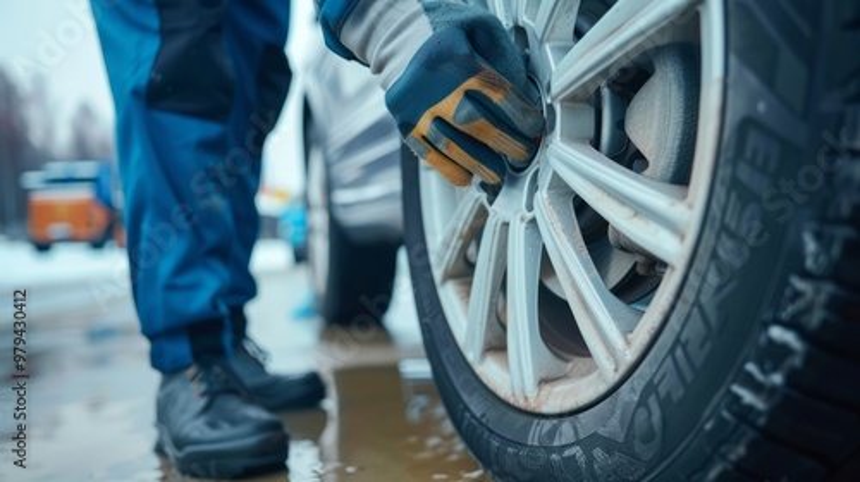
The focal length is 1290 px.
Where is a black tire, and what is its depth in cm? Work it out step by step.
Position in the image: (344, 257)
Edge pixels: (305, 116), (365, 324)
Span in the image = sqrt((365 - 305)^2 + (324 - 116)^2) = 216 px
True span ≈ 56.3 cm
Distance from the camera = focal length * true span / span in the image = 1290 * 56.3 / 216 = 336.2 cm
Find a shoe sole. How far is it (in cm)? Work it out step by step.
Position in the image: (227, 455)
Edge pixels: (157, 451), (288, 455)
Span in the image = sqrt((288 - 157)^2 + (455 - 451)^2) = 131 px
True span ≈ 20.4 cm
Distance from the camera = focal length * true span / span in the image = 1290 * 20.4 / 131 = 200.9 cm
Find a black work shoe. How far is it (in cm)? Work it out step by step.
Position in the image: (272, 383)
Edge pixels: (231, 358), (317, 403)
Span in the image = sqrt((317 - 231)^2 + (403 - 358)^2) = 97 px
True span ≈ 18.1 cm
Distance from the camera = focal length * true span / span in the image = 1290 * 18.1 / 97 = 240.7 cm
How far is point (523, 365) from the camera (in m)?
1.797
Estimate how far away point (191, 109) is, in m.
2.175
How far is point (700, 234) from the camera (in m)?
1.516
